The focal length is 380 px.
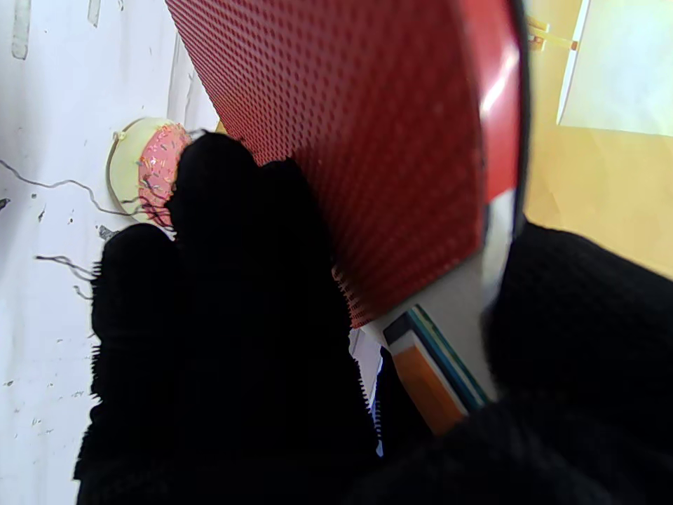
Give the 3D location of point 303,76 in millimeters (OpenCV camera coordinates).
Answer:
(-7, -38, 83)

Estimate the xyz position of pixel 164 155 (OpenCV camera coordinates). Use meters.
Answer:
(-0.131, -0.074, 0.288)

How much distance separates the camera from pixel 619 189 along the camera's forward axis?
48.6cm

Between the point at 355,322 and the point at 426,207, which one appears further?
the point at 355,322

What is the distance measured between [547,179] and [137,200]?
46.8cm

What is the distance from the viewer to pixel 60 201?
0.773 ft

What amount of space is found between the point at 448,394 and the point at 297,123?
0.238 ft

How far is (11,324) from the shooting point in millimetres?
224

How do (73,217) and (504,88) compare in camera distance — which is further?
(73,217)

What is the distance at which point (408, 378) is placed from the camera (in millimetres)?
95

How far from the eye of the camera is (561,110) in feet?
1.641

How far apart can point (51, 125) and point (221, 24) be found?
0.166 metres

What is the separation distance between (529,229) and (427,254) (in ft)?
0.058

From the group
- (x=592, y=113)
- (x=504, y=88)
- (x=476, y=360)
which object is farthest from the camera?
(x=592, y=113)

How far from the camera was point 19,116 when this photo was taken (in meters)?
0.192

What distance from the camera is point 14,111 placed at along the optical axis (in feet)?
0.620

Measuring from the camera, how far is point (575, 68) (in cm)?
50.6

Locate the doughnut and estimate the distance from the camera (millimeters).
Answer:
(145, 168), 273 millimeters
